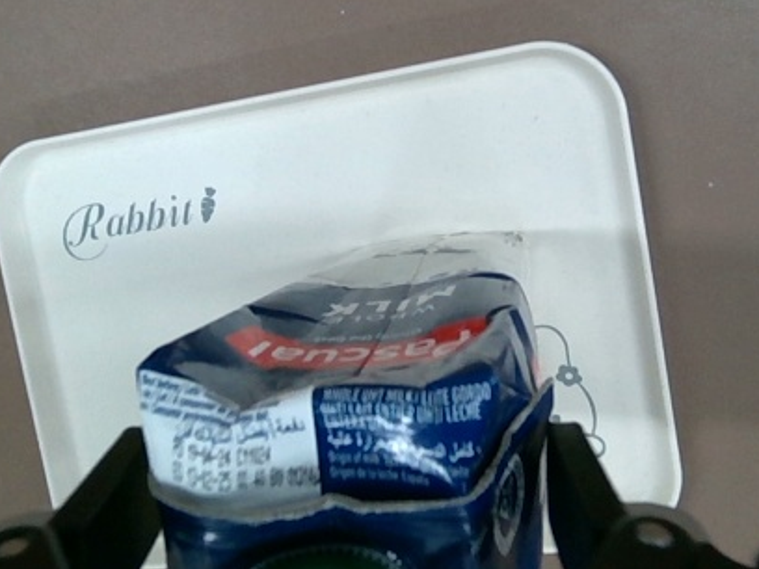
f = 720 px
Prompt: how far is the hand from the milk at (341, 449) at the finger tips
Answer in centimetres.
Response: 4.7 centimeters

